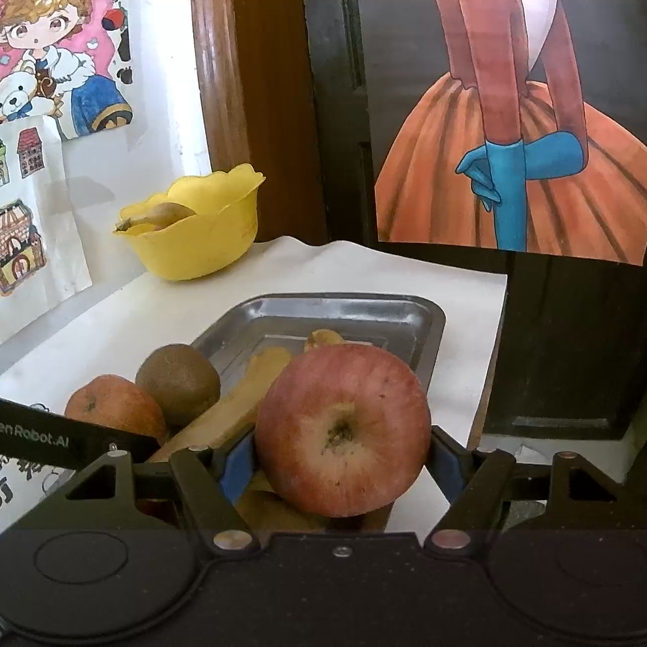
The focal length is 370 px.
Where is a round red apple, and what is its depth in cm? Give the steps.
Position in the image: (342, 423)
Edges: (255, 439), (430, 422)
Size in the image = sqrt((430 - 255)**2 + (439 - 422)**2) = 176 px
Real size ~ 5.8 cm
Depth = focal length * real size / size in the image = 370 * 5.8 / 176 = 12.2 cm
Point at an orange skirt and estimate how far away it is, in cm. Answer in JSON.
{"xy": [596, 212], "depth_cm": 58.7}
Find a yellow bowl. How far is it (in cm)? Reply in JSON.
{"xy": [207, 241], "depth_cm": 41.1}
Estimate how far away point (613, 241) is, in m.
0.606
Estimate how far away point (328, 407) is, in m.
0.113
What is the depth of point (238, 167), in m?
0.504
